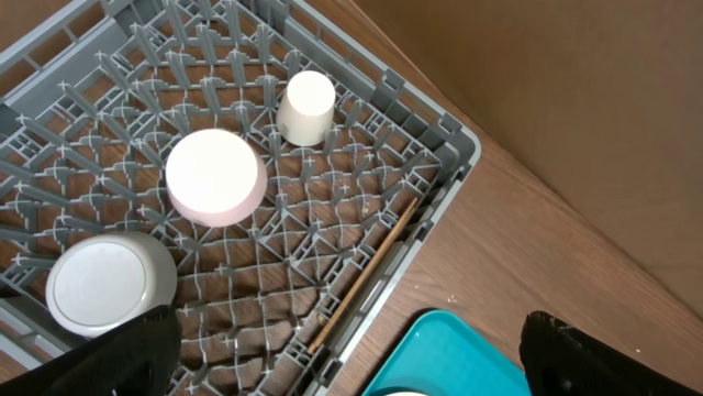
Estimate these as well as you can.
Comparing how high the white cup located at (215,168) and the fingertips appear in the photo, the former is higher.
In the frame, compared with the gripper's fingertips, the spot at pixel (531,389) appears lower.
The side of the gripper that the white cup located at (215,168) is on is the left.
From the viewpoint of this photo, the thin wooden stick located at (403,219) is 508 millimeters away.
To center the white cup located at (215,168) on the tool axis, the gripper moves 153 millimeters to the left and 74 millimeters down.
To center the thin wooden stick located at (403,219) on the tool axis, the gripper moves 73 millimeters to the right and 177 millimeters down.
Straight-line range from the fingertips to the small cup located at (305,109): 355 millimeters.
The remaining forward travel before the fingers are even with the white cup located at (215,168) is 304 millimeters.
